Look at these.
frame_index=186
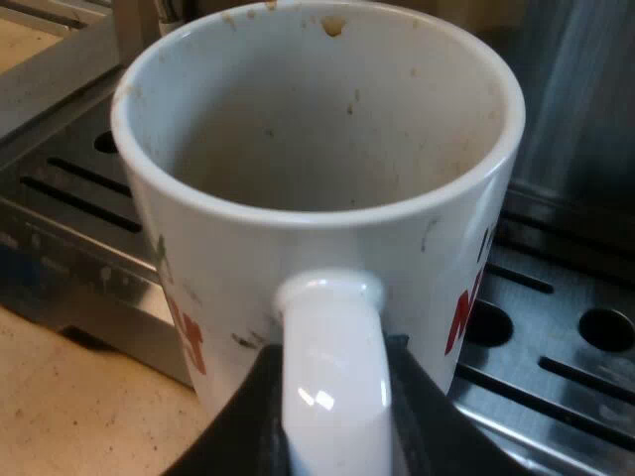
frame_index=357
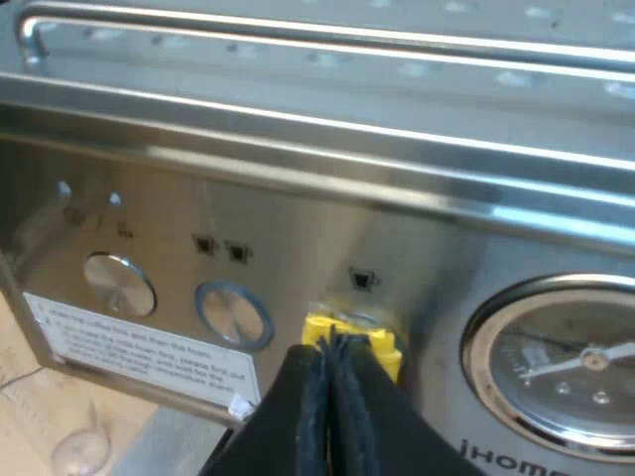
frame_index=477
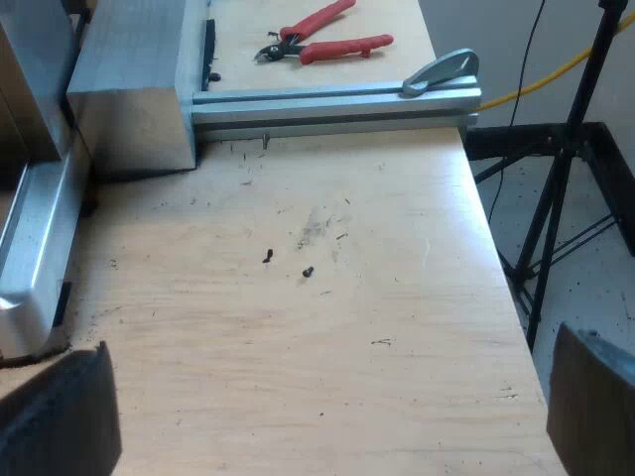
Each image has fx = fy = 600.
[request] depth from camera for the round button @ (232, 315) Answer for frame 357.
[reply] It's 5.4 inches away.
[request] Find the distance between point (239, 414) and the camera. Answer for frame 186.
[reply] The depth is 3.2 inches.
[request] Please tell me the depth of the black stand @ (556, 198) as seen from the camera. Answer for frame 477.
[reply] Somewhere near 40.8 inches.
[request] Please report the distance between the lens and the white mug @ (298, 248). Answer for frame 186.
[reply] About 3.9 inches from the camera.
